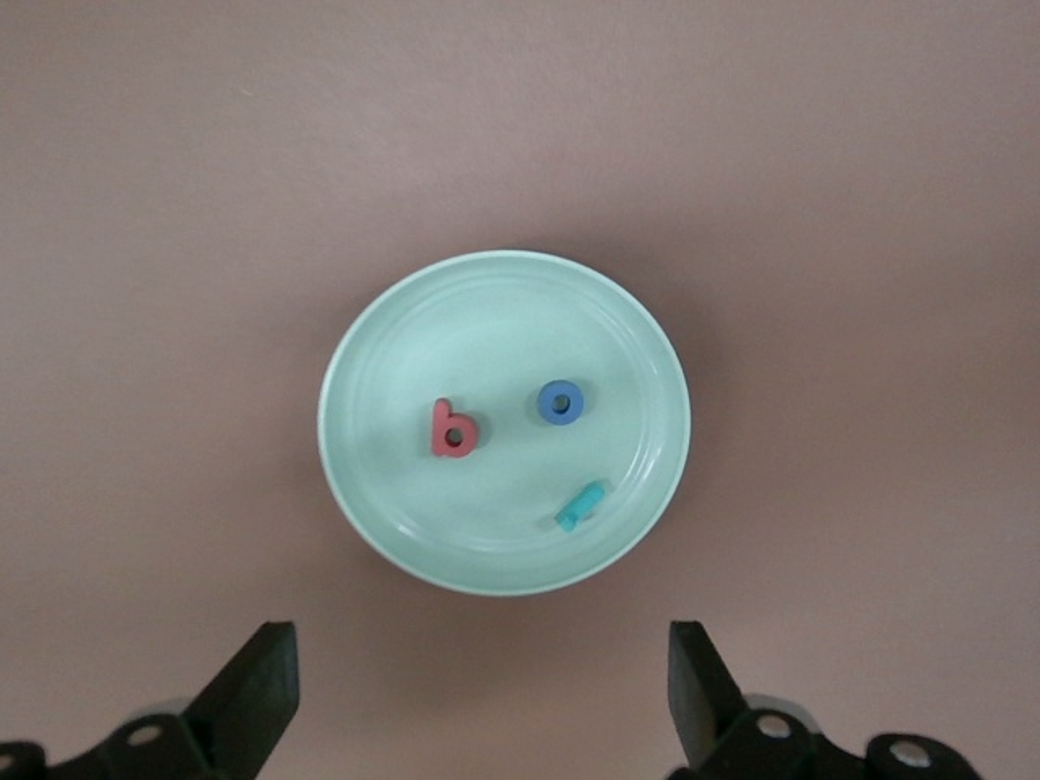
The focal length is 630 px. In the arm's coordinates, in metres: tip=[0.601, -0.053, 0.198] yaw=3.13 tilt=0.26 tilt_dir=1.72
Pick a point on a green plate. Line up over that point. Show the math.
Green plate: pixel (478, 329)
Going straight down, the gripper lands at: (490, 390)
Gap right in the image ≈ -0.004 m
Gap up in the image ≈ 0.035 m
Image right, in the arm's axes = (cos(yaw), sin(yaw)) = (cos(3.13), sin(3.13)) = (-1.000, 0.012)
Image up, in the arm's axes = (-sin(yaw), cos(yaw)) = (-0.012, -1.000)
Move = gap right × image right + gap up × image up = -0.004 × (-1.000, 0.012) + 0.035 × (-0.012, -1.000) = (0.004, -0.035) m
Target = tip + move = (0.601, -0.053) + (0.004, -0.035) = (0.605, -0.088) m
Length of the move = √(0.004² + (-0.035)²) = 0.035 m
Lined up before moving (within 0.02 m)? 0.035 ≥ 0.02, so no
